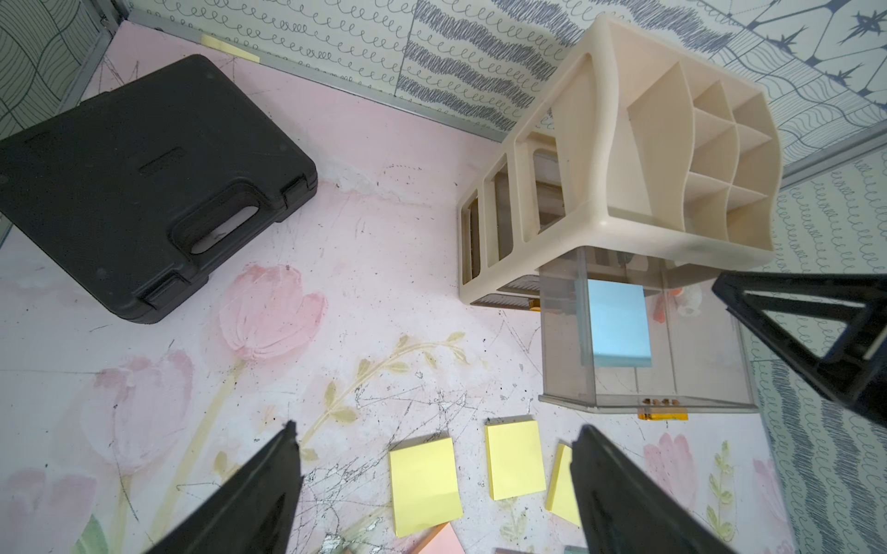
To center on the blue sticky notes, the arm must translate right.
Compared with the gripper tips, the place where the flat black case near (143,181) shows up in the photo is higher.
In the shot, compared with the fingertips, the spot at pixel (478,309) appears higher.
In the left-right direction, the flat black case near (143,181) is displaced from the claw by 0.28 m to the left.
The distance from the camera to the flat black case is 0.30 m.
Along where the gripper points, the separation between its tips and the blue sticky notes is 0.18 m.
